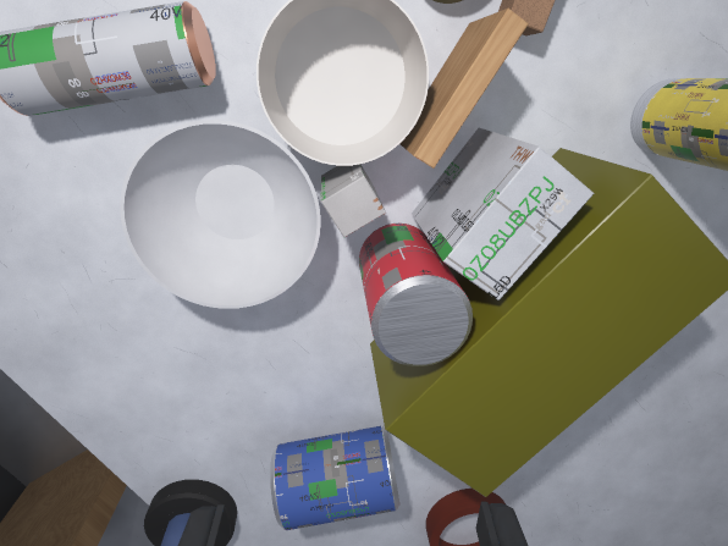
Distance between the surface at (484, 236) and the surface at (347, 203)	0.09 metres
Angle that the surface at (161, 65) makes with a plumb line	66 degrees
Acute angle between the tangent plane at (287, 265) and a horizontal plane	60 degrees
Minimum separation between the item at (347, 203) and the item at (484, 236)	0.04 metres
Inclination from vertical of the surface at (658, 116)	0 degrees
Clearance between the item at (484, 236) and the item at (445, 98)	0.03 metres
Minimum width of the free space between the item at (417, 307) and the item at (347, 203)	0.03 metres
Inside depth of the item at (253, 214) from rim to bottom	0.05 metres
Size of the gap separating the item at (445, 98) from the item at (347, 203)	0.03 metres
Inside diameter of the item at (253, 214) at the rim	0.13 metres
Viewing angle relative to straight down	23 degrees
